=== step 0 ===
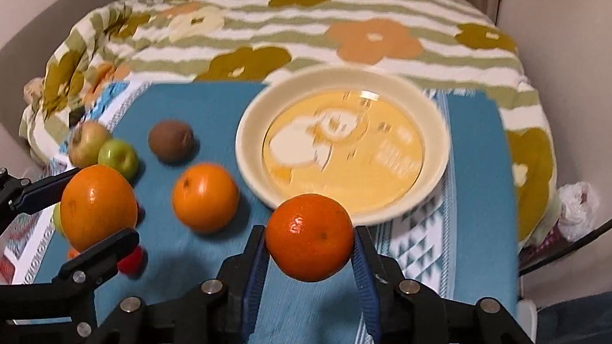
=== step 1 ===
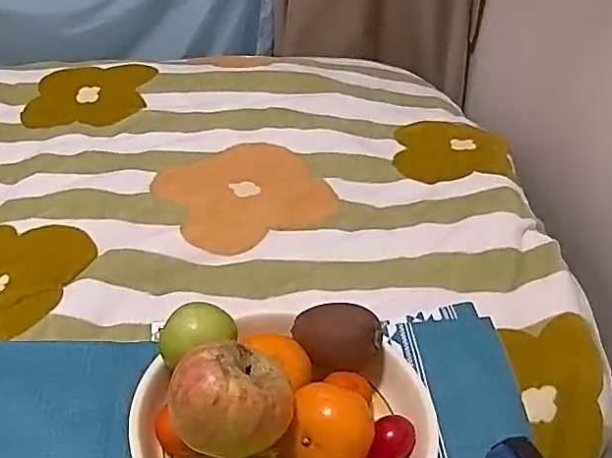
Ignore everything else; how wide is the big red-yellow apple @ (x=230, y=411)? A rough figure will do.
7 cm
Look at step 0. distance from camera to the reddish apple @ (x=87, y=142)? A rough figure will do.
26 cm
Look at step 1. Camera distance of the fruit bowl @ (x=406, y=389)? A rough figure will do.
41 cm
